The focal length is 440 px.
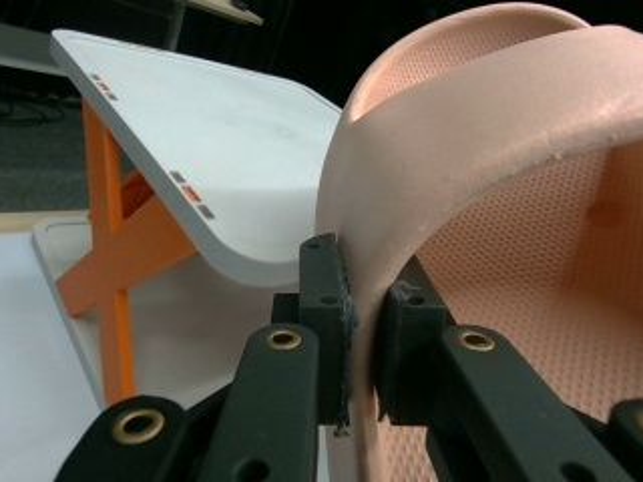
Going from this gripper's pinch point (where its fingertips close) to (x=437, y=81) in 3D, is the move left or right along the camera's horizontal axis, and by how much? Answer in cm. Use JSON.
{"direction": "right", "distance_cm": 1.8}

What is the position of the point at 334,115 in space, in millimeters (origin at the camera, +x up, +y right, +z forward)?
(117, 12, 407)

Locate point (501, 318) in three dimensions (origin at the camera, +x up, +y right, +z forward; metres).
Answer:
(-0.031, 0.073, 0.177)

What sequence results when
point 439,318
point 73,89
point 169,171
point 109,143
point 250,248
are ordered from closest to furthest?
point 439,318
point 250,248
point 169,171
point 109,143
point 73,89

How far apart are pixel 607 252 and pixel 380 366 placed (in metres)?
0.137

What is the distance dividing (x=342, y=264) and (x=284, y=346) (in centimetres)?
3.0

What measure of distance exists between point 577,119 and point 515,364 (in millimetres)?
42

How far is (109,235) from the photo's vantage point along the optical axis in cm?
23.9

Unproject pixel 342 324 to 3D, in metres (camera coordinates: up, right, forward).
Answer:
(-0.015, 0.004, 0.077)

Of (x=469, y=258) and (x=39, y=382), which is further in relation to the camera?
(x=39, y=382)

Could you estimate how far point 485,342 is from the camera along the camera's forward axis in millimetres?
71

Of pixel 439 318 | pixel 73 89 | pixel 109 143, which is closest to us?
pixel 439 318

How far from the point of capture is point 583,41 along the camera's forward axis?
0.090m

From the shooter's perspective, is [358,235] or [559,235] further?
[559,235]

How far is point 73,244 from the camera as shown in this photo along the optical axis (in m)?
0.366

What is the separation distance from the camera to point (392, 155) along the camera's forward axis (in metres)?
0.092

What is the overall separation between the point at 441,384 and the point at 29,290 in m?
0.344

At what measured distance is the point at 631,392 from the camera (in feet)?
0.498

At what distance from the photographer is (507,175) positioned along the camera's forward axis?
0.246 feet

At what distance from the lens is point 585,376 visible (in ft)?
0.531

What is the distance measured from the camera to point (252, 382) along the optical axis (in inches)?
2.37

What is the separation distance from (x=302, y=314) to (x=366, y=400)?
24 millimetres

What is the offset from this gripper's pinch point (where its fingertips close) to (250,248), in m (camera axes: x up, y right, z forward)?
(0.005, -0.035, 0.055)

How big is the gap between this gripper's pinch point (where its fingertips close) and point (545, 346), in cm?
10.3

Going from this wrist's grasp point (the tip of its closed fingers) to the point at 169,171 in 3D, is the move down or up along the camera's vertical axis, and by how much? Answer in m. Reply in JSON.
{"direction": "up", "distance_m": 0.038}

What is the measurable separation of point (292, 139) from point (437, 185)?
0.777 feet

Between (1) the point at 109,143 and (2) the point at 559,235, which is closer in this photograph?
(2) the point at 559,235
